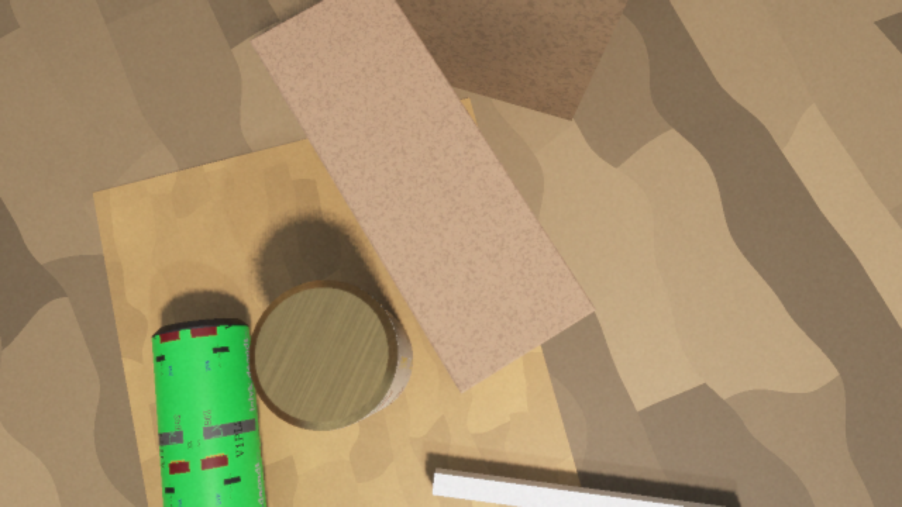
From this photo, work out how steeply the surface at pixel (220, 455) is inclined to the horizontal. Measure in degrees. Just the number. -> 29
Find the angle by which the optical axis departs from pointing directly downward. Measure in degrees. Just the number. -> 10
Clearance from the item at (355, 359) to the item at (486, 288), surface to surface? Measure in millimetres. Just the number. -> 10
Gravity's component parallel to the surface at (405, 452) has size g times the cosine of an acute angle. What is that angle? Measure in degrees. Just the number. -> 90
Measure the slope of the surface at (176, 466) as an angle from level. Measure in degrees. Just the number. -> 23
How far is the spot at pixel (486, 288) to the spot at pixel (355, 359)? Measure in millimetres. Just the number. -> 66
